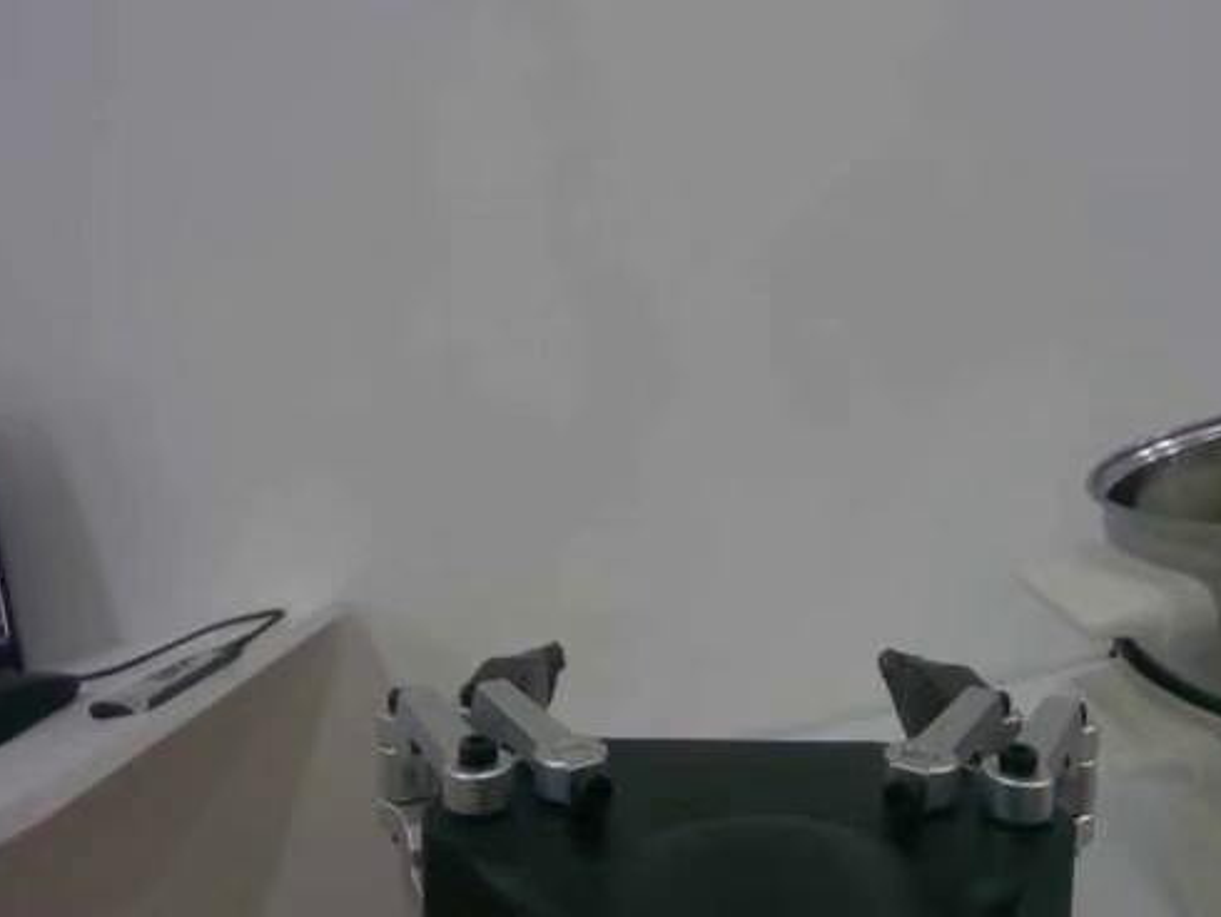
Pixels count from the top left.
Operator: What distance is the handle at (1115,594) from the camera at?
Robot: 31.5 centimeters
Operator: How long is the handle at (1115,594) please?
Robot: 7.8 centimeters
